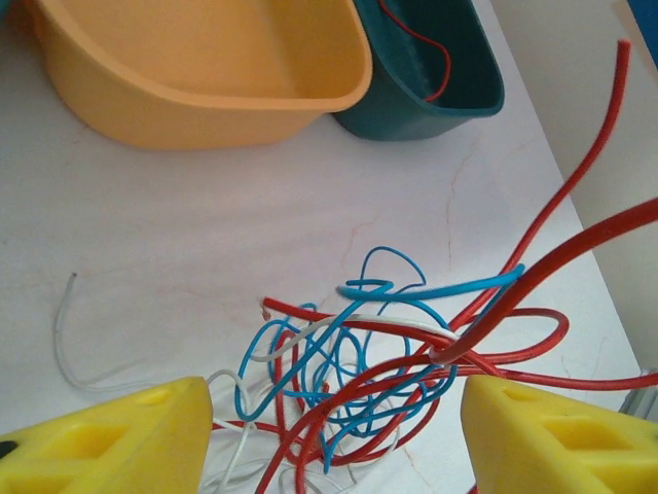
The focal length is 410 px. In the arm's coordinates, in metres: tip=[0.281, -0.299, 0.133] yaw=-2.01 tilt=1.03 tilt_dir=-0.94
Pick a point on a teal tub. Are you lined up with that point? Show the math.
Teal tub: pixel (412, 103)
Spot straight below the gripper: (173, 408)
Gap right in the image ≈ 0.099 m
Gap up in the image ≈ 0.175 m
Image right, in the arm's axes = (cos(yaw), sin(yaw)) = (cos(-2.01), sin(-2.01)) = (-0.425, -0.905)
Image up, in the arm's axes = (-sin(yaw), cos(yaw)) = (0.905, -0.425)
Move = gap right * image right + gap up * image up = 0.099 * (-0.425, -0.905) + 0.175 * (0.905, -0.425) = (0.116, -0.164) m
New position = tip + move = (0.281, -0.299) + (0.116, -0.164) = (0.397, -0.463) m
Length of the move = sqrt(0.116^2 + (-0.164)^2) = 0.201 m
Lined up (within 0.02 m)? 0.201 >= 0.02, so no
